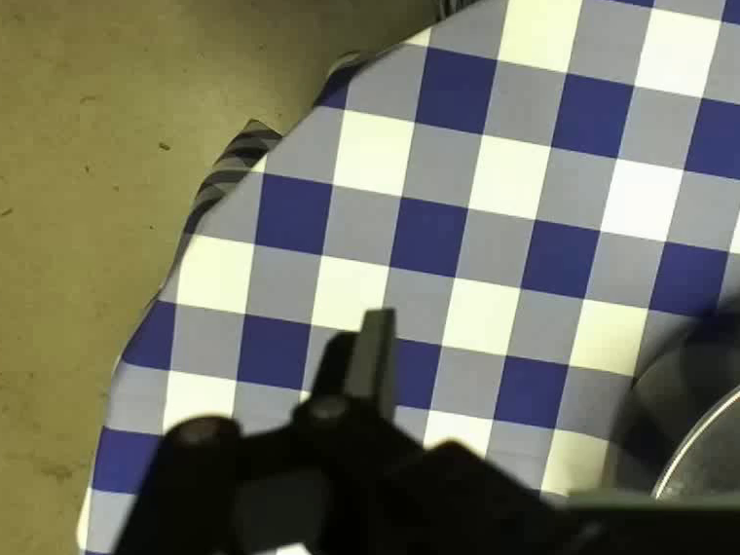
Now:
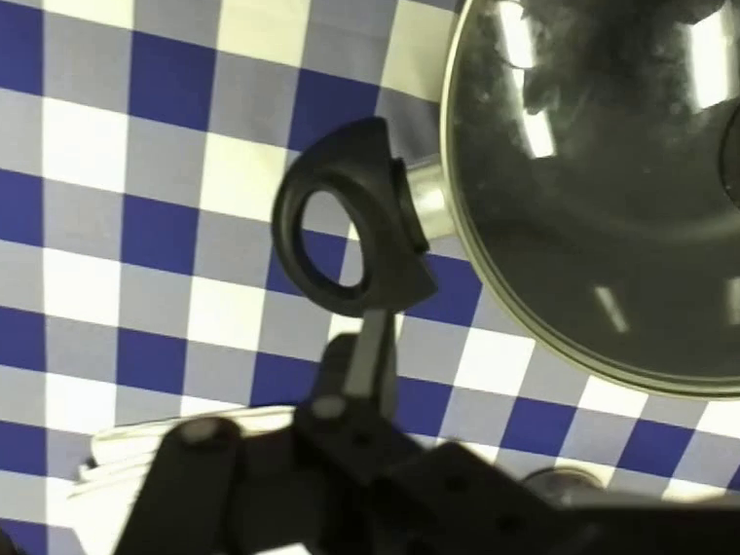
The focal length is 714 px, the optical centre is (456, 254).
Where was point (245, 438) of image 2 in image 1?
on the gripper
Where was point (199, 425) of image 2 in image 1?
on the gripper
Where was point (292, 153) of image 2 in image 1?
hidden
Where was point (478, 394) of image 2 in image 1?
out of view
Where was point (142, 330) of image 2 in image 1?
out of view
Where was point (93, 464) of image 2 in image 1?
out of view
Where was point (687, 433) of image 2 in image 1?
out of view
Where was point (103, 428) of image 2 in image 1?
out of view
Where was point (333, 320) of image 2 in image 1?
out of view
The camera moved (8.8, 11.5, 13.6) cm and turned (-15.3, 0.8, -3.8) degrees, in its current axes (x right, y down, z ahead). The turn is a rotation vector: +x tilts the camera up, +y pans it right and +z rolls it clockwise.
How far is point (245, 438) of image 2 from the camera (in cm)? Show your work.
Match in image 1: it moves with the camera, so can't triangulate
Depth by eye ≈ 10.9 cm
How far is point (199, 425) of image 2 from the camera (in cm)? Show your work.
Match in image 1: it moves with the camera, so can't triangulate
Depth by eye ≈ 10.7 cm
